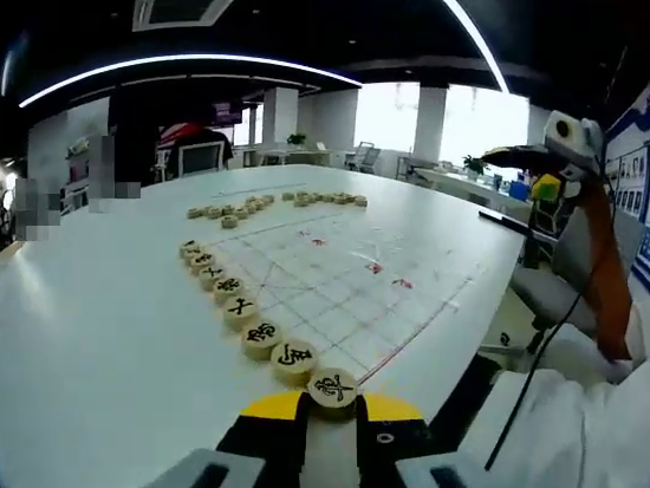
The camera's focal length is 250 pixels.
**how far is the point at (365, 131) from the chessboard at (337, 285) in real life
Answer in meters.**
5.97 meters

**Can you tell if the chessboard at (337, 285) is more than 0.32 meters away from the camera?**
No

**Report the depth value at the point at (335, 86). Answer in meters.**
5.59 meters

**how far behind the point at (427, 101), depth-wise, is the point at (365, 131)? Answer in meters.**
1.19 meters

**Which one's further back, the point at (294, 169) or the point at (125, 219)?**
The point at (294, 169)

